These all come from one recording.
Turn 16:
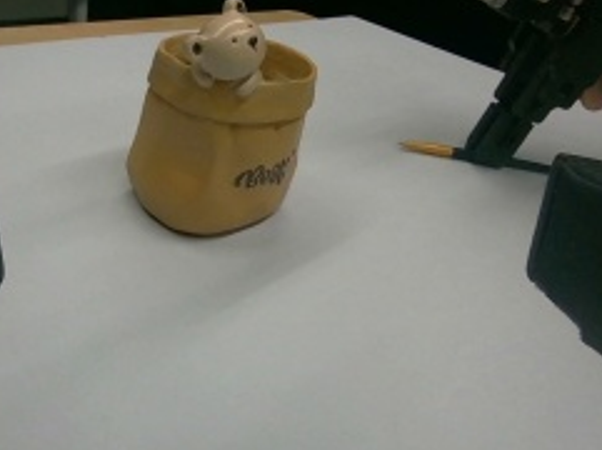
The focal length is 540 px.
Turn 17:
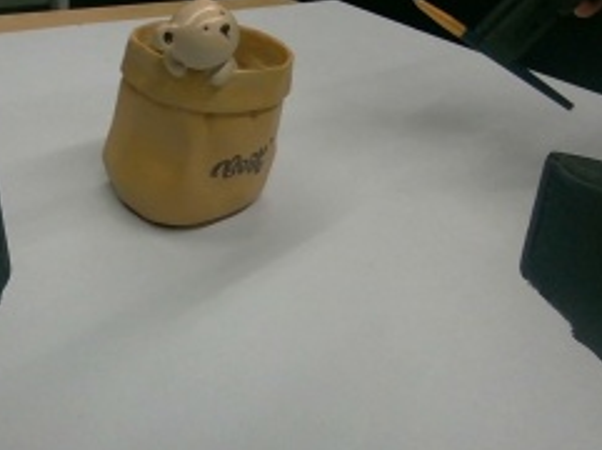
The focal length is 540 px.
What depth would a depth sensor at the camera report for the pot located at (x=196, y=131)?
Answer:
about 23.0 cm
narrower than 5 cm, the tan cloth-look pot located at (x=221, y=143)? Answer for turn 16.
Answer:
no
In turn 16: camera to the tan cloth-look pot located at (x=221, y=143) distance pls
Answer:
about 23.4 cm
